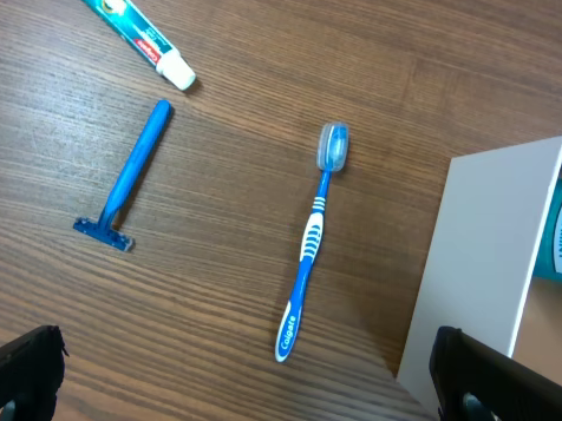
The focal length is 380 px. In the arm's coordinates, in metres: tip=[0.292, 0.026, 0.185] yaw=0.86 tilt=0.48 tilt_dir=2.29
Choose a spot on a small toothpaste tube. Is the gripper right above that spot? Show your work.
Small toothpaste tube: at (126, 18)
Going straight down, the gripper lands at: (229, 258)
Error right in the image ≈ -0.074 m
Error up in the image ≈ 0.172 m
Image right, in the arm's axes = (cos(yaw), sin(yaw)) = (cos(0.86), sin(0.86)) = (0.652, 0.758)
Image up, in the arm's axes = (-sin(yaw), cos(yaw)) = (-0.758, 0.652)
Move = error right * image right + error up * image up = -0.074 * (0.652, 0.758) + 0.172 * (-0.758, 0.652) = (-0.179, 0.056) m
New position = tip + move = (0.292, 0.026) + (-0.179, 0.056) = (0.113, 0.082) m
Distance to move = sqrt((-0.179)^2 + 0.056^2) = 0.188 m
Lined up (within 0.02 m)? 0.188 >= 0.02, so no
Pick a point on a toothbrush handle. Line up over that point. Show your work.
Toothbrush handle: at (313, 230)
Going straight down, the gripper lands at: (229, 258)
Error right in the image ≈ 0.062 m
Error up in the image ≈ 0.022 m
Image right, in the arm's axes = (cos(yaw), sin(yaw)) = (cos(0.86), sin(0.86)) = (0.652, 0.758)
Image up, in the arm's axes = (-sin(yaw), cos(yaw)) = (-0.758, 0.652)
Move = error right * image right + error up * image up = 0.062 * (0.652, 0.758) + 0.022 * (-0.758, 0.652) = (0.024, 0.061) m
New position = tip + move = (0.292, 0.026) + (0.024, 0.061) = (0.316, 0.087) m
Distance to move = sqrt(0.024^2 + 0.061^2) = 0.066 m
Lined up before the move (within 0.02 m)? 0.066 >= 0.02, so no
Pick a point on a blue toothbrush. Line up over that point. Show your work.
Blue toothbrush: at (334, 136)
Going straight down, the gripper lands at: (229, 258)
Error right in the image ≈ 0.075 m
Error up in the image ≈ 0.091 m
Image right, in the arm's axes = (cos(yaw), sin(yaw)) = (cos(0.86), sin(0.86)) = (0.652, 0.758)
Image up, in the arm's axes = (-sin(yaw), cos(yaw)) = (-0.758, 0.652)
Move = error right * image right + error up * image up = 0.075 * (0.652, 0.758) + 0.091 * (-0.758, 0.652) = (-0.020, 0.116) m
New position = tip + move = (0.292, 0.026) + (-0.020, 0.116) = (0.272, 0.142) m
Distance to move = sqrt((-0.020)^2 + 0.116^2) = 0.118 m
Lined up before the move (within 0.02 m)? 0.118 >= 0.02, so no
